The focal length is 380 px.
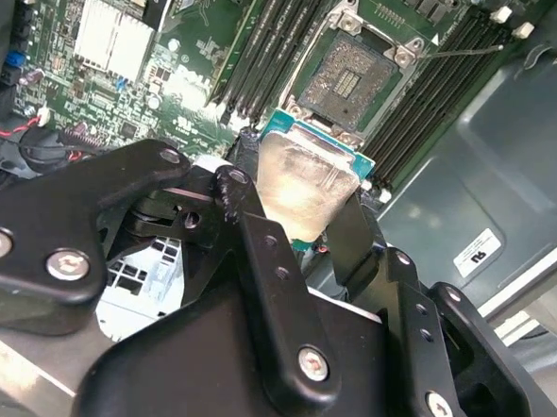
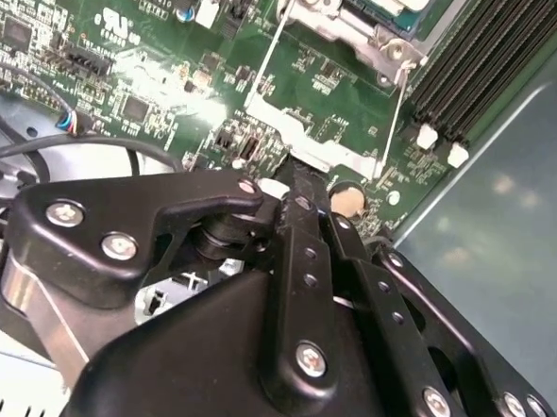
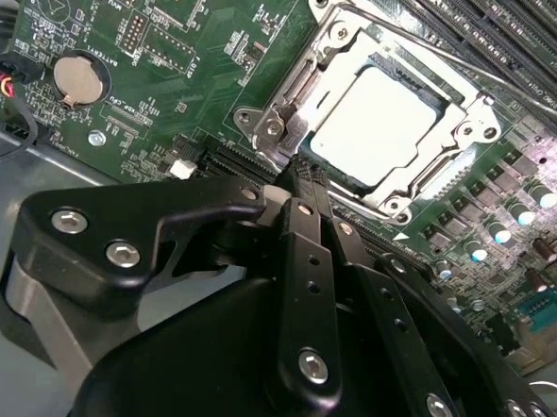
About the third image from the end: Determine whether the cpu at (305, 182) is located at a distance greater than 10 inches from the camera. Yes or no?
no

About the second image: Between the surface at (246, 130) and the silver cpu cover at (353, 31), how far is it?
2.7 inches

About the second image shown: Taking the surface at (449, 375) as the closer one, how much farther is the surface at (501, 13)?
2.6 inches

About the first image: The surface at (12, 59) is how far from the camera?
10.1 inches

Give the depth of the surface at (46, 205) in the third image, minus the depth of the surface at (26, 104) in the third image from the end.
-8.4 inches

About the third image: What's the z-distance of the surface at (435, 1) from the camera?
5.4 inches

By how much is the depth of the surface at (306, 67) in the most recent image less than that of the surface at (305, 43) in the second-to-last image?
1.0 inches

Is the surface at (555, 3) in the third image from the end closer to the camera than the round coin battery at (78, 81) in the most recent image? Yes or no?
no

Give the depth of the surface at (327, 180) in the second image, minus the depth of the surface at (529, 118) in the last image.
1.8 inches

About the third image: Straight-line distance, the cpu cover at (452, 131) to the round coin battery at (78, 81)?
6.3 inches

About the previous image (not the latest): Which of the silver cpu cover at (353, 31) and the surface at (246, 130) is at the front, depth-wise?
the silver cpu cover at (353, 31)

